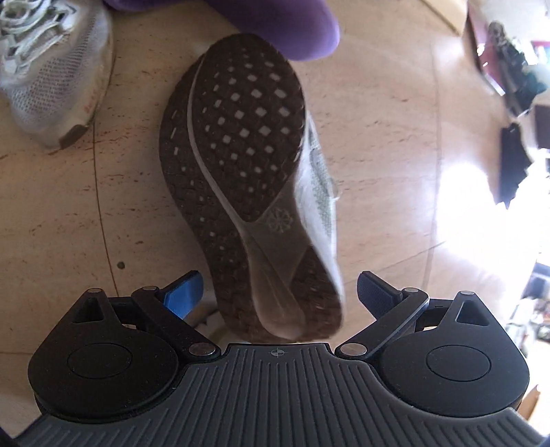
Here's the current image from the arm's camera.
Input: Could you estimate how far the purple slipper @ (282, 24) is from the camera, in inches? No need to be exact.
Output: Roughly 5 in
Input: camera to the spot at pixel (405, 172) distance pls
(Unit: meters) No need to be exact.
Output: Roughly 0.31 m
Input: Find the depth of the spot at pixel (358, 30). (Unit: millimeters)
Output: Roughly 230 mm
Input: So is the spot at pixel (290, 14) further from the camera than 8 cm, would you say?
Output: Yes
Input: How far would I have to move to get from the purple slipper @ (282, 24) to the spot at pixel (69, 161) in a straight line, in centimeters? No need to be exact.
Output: Roughly 17 cm
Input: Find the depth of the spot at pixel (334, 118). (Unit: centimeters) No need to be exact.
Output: Roughly 24 cm
